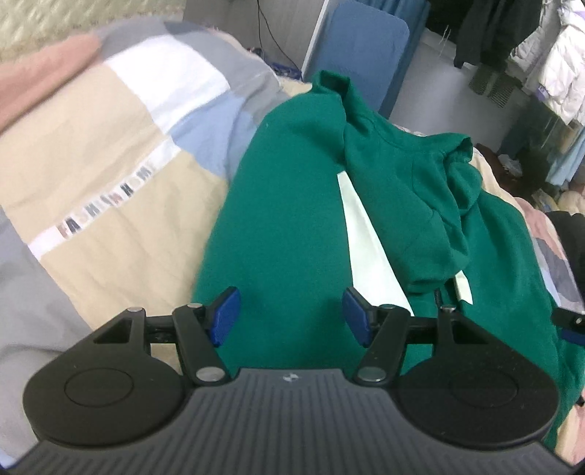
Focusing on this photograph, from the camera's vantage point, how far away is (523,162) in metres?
1.633

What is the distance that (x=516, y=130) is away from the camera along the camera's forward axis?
67.93 inches

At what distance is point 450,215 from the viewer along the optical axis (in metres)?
0.395

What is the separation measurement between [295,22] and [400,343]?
4.674ft

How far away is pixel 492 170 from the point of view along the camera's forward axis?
1765mm

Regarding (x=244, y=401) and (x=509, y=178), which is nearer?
(x=244, y=401)

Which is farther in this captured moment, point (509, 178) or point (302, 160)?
point (509, 178)

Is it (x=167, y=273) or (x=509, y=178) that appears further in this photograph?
(x=509, y=178)

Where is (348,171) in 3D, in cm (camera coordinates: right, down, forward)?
(6.7, -7.5, 31.6)

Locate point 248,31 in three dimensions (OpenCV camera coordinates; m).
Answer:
(-0.219, -1.010, 1.085)

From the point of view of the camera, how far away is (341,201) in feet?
0.910

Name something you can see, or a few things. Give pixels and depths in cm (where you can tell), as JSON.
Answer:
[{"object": "patchwork quilt", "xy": [109, 154], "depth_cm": 31.5}, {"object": "large green sweatshirt", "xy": [288, 219]}, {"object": "pale lining strip", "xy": [369, 249]}, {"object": "blue chair", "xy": [369, 48], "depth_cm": 106.1}]

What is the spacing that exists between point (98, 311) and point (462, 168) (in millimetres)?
579

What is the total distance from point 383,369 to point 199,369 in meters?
0.048

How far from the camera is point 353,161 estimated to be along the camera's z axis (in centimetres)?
32.2

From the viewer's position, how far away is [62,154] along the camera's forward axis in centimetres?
26.1

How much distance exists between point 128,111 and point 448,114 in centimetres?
244.1

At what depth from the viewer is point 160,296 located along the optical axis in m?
0.222
